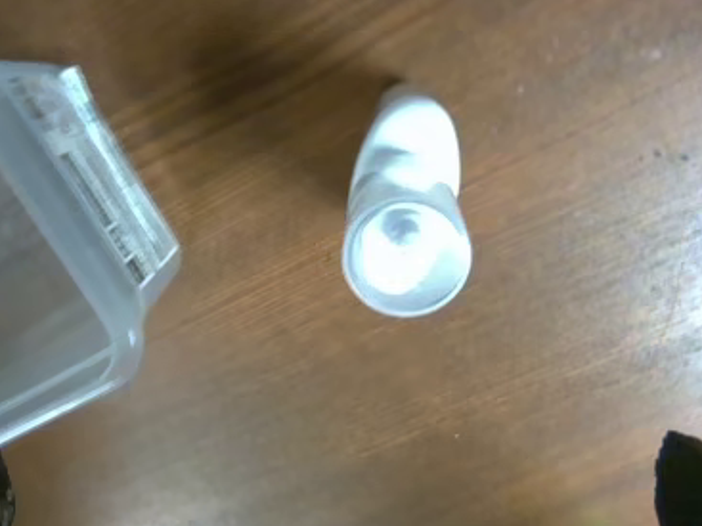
**When you look at this photo, can you tell me which of the two, the point at (345, 87) or the white bottle at (406, 215), is positioned farther away from the camera that took it?**
The point at (345, 87)

**Let me check the distance from the point at (580, 429) to the white bottle at (406, 215).**
Around 0.223m

**Determine whether the point at (580, 429) is positioned at a distance of less than 0.17m from the camera.**
No

**Is the point at (347, 8) nearer the camera than the point at (683, 350), or is it the reverse?**
The point at (347, 8)

